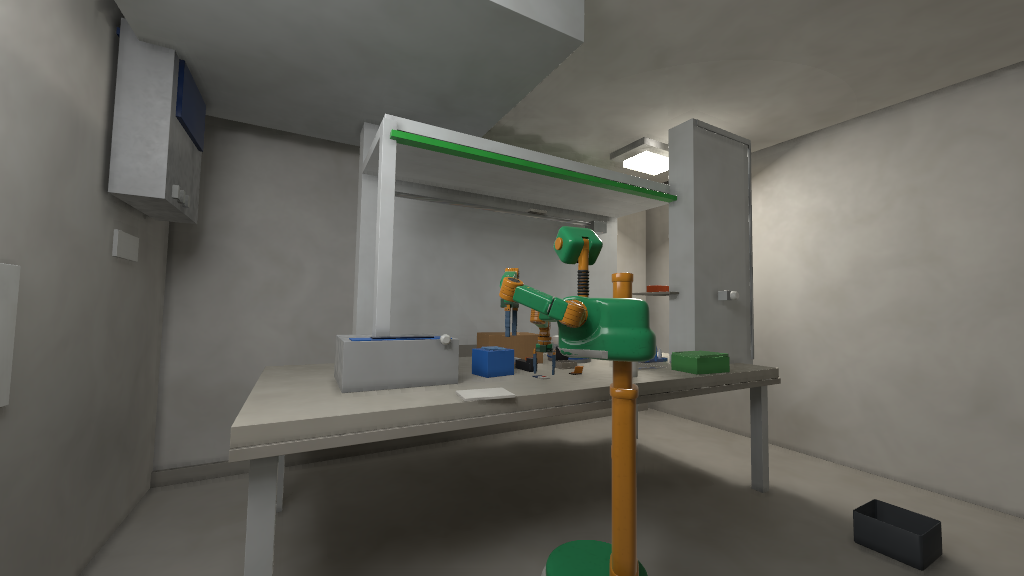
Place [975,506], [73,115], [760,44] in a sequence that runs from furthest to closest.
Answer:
[975,506]
[760,44]
[73,115]

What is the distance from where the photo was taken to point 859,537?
6.046 feet

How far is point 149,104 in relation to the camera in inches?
65.20

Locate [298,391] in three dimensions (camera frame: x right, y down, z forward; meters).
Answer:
(-0.841, 0.408, 1.514)

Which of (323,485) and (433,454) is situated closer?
(323,485)

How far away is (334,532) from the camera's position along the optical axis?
6.125 feet

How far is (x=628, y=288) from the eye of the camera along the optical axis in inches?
51.78

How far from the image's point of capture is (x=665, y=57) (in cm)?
215.0

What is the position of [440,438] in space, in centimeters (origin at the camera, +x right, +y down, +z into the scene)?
(-58.3, 122.8, 313.4)

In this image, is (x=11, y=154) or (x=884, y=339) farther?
(x=884, y=339)

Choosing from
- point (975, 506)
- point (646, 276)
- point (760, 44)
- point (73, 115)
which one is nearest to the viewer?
point (73, 115)

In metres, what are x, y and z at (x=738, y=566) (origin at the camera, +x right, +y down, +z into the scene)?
(0.984, 1.210, 1.670)

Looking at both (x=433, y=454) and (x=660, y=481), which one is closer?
(x=660, y=481)

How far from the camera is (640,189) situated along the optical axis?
239.2 cm

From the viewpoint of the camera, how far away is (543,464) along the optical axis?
2.731 m

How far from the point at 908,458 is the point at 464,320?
10.007 feet

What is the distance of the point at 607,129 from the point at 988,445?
305.3cm

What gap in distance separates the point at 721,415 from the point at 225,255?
425.4cm

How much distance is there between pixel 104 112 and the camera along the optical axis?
1572mm

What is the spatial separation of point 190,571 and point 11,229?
4.655ft

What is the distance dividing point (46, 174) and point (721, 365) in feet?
9.691

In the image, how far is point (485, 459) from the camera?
9.194 ft

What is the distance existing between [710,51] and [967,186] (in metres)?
1.834
